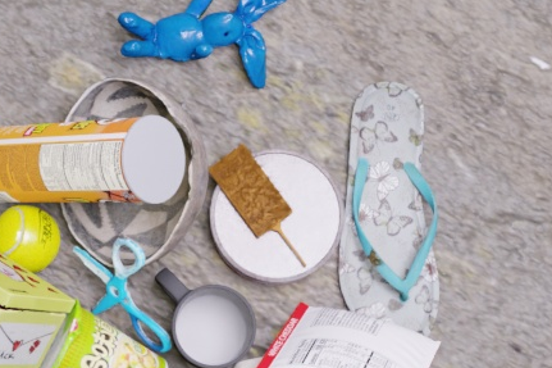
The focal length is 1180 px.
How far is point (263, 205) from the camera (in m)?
1.113
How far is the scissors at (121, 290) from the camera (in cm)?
111.0
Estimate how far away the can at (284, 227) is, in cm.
115.3
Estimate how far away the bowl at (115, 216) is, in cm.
111.9
